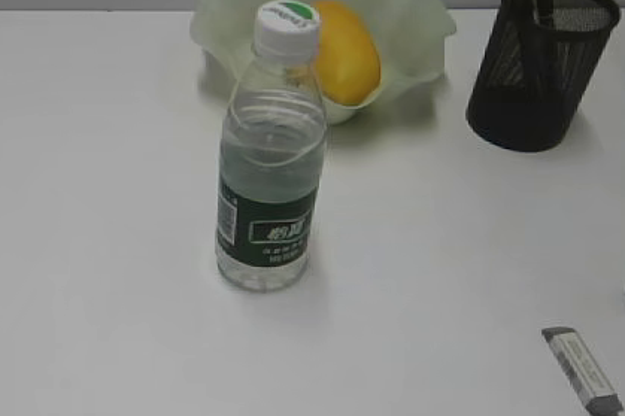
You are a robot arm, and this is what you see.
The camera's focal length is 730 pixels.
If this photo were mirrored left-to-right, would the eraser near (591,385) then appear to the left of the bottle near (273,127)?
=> yes
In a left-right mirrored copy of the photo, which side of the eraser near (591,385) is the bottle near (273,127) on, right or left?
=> right
